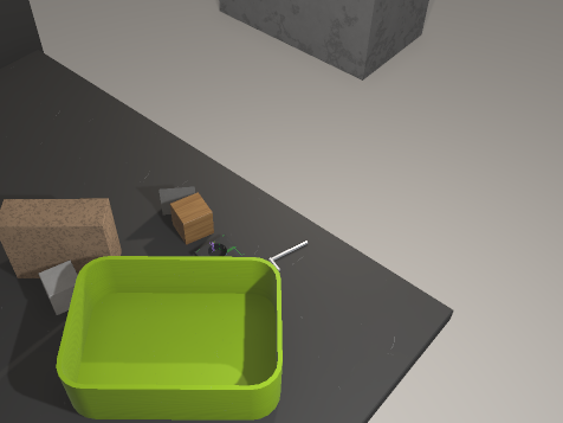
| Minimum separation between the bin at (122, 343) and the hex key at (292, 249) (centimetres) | 4.9cm |
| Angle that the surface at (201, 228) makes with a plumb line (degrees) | 0 deg |
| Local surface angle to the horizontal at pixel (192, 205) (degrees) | 0 deg |
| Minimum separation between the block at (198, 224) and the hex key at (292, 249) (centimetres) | 11.1cm |
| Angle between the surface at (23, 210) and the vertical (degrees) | 90 deg |
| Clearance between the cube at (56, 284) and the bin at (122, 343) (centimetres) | 0.8cm |
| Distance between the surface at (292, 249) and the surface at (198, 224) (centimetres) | 16.4cm |
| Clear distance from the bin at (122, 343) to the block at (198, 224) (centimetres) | 9.6cm |
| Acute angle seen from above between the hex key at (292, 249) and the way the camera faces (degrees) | 55 deg |
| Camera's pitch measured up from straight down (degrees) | 43 deg |
